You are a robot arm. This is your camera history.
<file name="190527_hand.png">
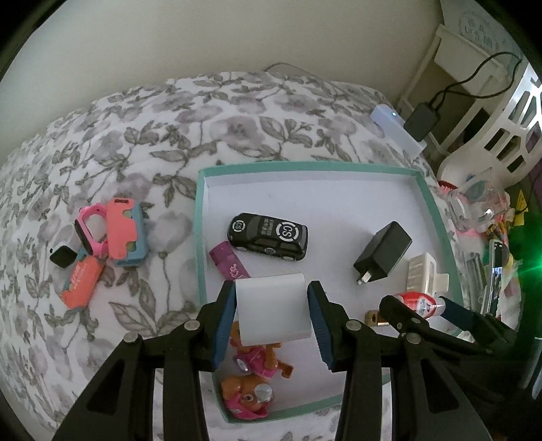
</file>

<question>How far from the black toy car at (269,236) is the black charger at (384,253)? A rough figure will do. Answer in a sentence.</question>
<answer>My estimate is 104 millimeters.</answer>
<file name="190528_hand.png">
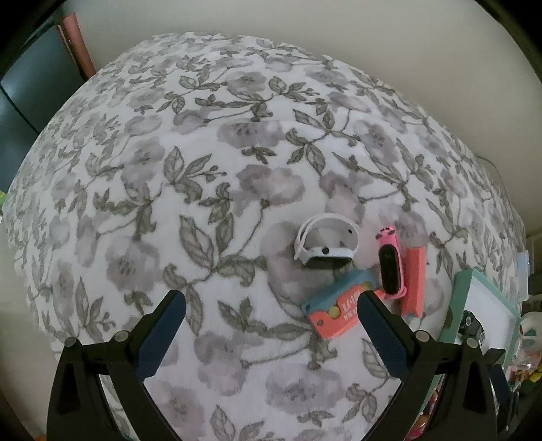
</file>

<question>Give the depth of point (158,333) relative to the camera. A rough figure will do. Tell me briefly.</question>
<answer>72 millimeters.</answer>
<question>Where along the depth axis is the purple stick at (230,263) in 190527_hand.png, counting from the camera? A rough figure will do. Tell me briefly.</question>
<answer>Around 177 millimeters.</answer>
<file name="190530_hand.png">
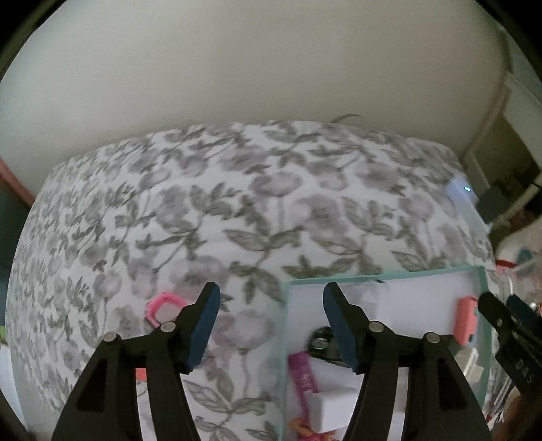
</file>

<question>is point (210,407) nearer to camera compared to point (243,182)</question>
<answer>Yes</answer>
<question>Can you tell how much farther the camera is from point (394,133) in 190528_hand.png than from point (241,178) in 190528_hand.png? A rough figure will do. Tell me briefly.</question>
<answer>Around 35 millimeters, I think.</answer>
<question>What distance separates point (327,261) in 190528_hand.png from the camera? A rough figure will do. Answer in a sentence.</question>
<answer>I'd estimate 165 millimeters.</answer>
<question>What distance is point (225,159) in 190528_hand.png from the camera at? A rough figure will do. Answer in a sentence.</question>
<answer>That's 210 millimeters.</answer>
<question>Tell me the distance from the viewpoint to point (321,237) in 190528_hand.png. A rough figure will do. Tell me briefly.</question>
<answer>191 millimeters or so.</answer>
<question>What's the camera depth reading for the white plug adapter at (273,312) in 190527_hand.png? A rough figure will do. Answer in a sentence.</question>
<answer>That's 110 millimeters.</answer>
